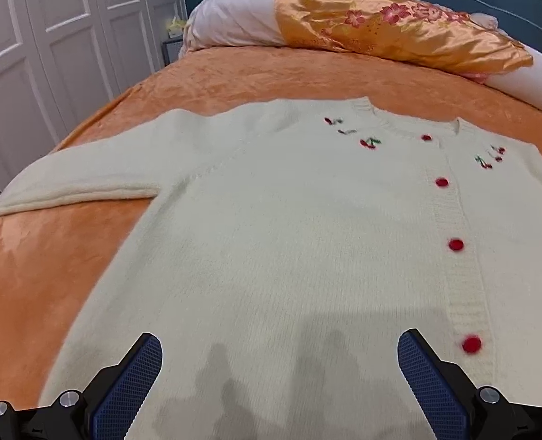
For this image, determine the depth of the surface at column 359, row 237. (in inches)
About 8.1 inches.

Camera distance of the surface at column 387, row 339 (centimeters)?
About 14.7 centimeters.

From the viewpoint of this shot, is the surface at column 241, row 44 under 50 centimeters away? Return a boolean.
false

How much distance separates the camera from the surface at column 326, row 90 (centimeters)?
About 46.7 centimeters from the camera.

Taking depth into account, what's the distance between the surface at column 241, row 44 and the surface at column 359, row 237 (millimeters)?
Somewhere around 871 millimeters.

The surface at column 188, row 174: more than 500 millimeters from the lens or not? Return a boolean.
false

